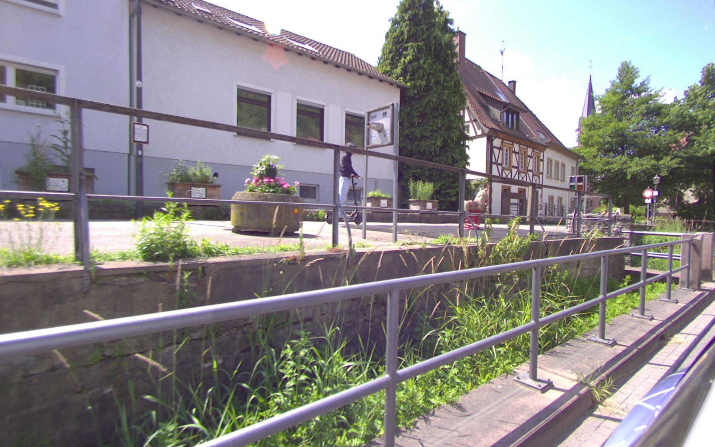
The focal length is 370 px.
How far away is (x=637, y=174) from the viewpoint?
109ft

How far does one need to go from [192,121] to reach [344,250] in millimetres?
1637

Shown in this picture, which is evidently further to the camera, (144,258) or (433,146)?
(433,146)

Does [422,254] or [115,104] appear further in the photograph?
[422,254]

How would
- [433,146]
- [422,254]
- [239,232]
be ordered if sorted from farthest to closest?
[433,146] > [239,232] > [422,254]

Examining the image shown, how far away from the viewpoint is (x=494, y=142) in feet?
75.0

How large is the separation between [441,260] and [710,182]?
159 feet

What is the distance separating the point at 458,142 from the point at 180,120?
68.3 feet

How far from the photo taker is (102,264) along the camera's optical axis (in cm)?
230

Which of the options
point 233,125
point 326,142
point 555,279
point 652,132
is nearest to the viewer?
point 233,125

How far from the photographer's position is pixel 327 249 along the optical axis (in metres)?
3.40

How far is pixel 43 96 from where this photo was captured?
6.94 ft

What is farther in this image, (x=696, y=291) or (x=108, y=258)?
(x=696, y=291)

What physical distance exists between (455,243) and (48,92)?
4.11 m

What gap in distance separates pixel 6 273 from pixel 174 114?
1294mm

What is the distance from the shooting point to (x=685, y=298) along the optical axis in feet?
21.1

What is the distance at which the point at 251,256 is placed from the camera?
2868mm

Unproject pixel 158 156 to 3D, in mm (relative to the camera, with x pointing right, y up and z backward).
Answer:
(-6353, 1984, -12076)

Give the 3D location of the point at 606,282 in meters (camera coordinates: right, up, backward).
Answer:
(5.23, -1.26, -7.62)

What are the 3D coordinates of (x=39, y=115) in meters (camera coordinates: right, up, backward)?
(-8.48, 2.71, -10.01)

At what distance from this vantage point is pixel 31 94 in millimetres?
2101

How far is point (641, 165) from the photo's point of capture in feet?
101

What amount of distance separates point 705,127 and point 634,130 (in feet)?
17.0
